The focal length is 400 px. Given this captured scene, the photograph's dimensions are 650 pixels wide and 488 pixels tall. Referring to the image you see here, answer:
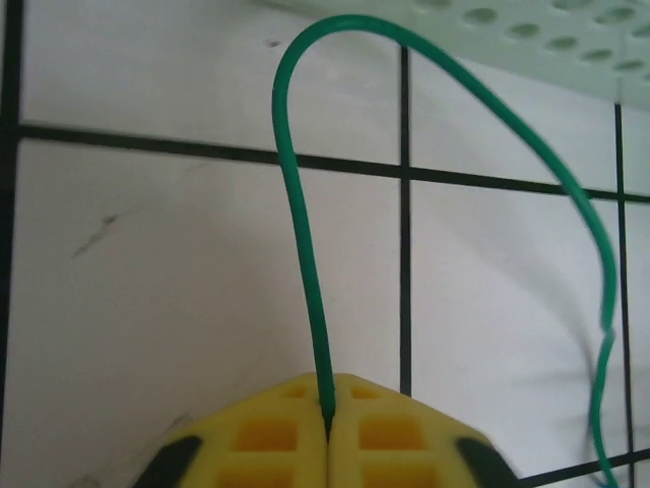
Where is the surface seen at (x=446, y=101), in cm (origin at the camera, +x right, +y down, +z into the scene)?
(4.0, -4.7, 12.8)

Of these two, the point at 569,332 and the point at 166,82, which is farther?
the point at 569,332

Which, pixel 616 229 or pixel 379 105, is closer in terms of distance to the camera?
pixel 379 105

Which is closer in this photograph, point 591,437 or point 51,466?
point 51,466

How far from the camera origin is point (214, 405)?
9.8 cm

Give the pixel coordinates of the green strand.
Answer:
[295, 203]

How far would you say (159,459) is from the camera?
0.058 metres

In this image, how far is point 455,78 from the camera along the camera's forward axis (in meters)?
0.127

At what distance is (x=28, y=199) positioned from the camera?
0.284 feet

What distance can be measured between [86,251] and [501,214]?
0.122m

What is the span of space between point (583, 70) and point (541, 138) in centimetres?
2.4

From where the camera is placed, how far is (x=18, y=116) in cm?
8.7

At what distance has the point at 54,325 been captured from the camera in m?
0.087

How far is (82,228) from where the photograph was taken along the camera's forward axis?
9.0 centimetres

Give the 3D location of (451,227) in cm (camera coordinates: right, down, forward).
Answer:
(4.1, -0.6, 12.7)

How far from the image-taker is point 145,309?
9.4cm

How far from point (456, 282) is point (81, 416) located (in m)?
0.106

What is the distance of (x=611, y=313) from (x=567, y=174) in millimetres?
57
